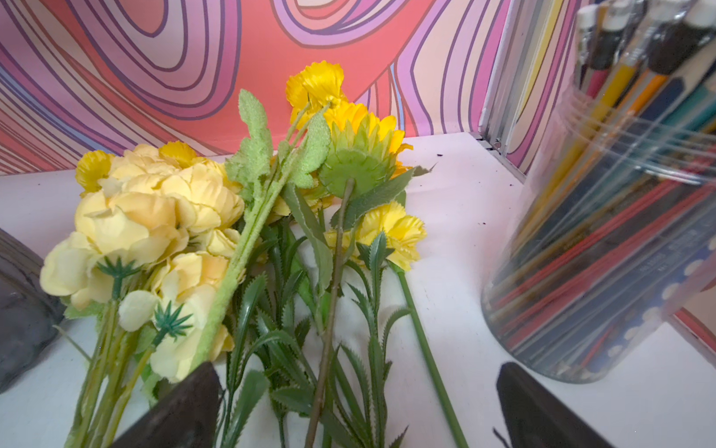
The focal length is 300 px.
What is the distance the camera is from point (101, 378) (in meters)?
0.16

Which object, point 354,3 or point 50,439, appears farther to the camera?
point 354,3

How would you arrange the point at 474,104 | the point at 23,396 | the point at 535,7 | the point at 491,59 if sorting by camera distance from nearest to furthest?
the point at 23,396 → the point at 535,7 → the point at 491,59 → the point at 474,104

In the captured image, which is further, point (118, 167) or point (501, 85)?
point (501, 85)

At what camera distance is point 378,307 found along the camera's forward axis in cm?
20.1

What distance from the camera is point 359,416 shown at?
6.38 inches

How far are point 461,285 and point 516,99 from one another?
0.30 metres

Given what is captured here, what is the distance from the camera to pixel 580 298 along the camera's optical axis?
0.494ft

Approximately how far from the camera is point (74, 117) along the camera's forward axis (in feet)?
1.23

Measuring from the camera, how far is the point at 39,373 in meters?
0.19

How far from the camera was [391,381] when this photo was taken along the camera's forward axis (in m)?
0.19

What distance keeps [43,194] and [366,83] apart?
0.41 meters

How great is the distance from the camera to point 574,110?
12.6 cm

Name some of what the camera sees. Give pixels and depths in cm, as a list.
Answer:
- yellow flowers (163, 220): 16.7 cm
- tabletop (451, 229): 28.6 cm

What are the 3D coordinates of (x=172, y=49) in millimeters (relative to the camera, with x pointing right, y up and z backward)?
(-228, 200, -353)

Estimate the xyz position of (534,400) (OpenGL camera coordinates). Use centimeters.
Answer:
(4.6, -4.3, -8.0)

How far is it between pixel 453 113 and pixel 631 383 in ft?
1.21

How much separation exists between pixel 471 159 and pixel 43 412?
1.415 ft
